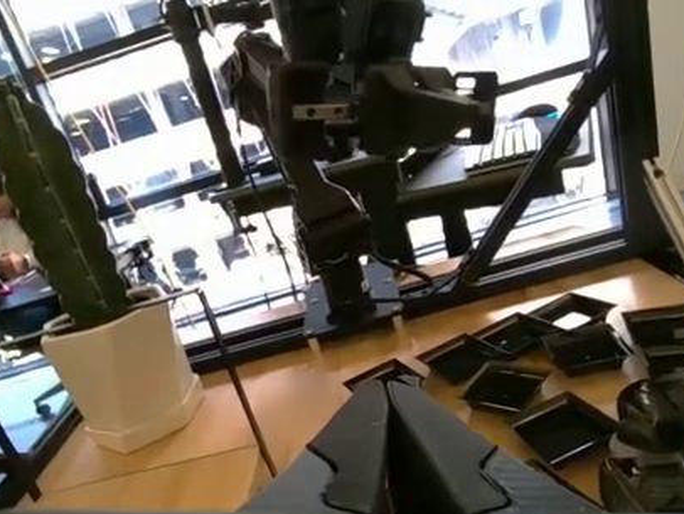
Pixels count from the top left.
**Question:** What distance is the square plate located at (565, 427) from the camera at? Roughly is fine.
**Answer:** ~0.40 metres

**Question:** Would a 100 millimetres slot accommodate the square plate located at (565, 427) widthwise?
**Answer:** yep

